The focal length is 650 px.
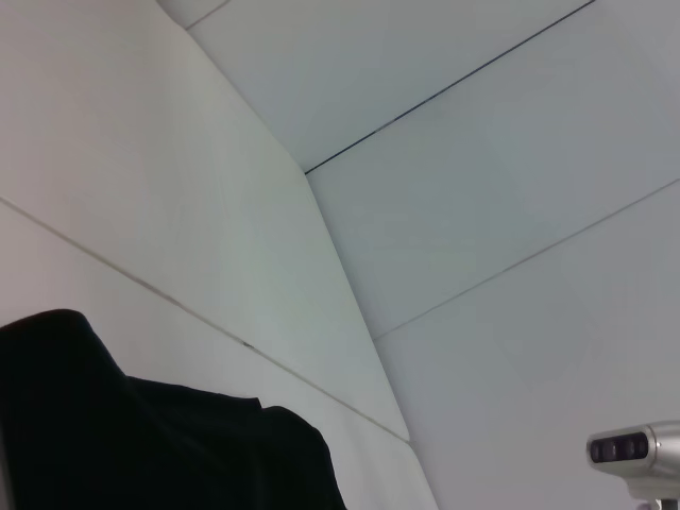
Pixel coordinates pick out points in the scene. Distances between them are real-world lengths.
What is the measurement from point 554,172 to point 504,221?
109 millimetres

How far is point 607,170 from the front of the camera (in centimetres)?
99.6

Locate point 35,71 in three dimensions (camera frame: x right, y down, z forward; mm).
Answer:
(-213, -135, 469)

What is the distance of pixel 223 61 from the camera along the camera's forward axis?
99.8 cm

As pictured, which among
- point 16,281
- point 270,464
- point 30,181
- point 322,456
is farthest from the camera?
point 322,456

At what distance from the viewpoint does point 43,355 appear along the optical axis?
1.064ft

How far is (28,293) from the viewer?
13.41 inches

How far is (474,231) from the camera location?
105.2cm

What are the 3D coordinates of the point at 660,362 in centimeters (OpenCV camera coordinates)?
(42.8, 13.6, 85.4)

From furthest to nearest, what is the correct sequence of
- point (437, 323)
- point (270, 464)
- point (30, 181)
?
1. point (437, 323)
2. point (270, 464)
3. point (30, 181)

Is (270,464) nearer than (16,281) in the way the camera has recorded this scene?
No

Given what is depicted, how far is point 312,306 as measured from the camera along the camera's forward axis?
82.5 cm

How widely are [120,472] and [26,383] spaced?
0.068 metres

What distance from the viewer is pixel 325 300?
0.902m

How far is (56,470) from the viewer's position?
0.969ft

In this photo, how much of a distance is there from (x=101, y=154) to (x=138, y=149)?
0.073 meters

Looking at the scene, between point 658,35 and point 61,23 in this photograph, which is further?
point 658,35

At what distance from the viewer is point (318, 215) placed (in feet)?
3.806

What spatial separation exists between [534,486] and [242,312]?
0.501 m

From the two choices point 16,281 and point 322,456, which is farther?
point 322,456

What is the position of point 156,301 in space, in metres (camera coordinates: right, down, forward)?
(-0.125, 0.030, 0.461)

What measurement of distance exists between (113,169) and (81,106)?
0.056 m

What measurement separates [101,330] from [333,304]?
1.843ft
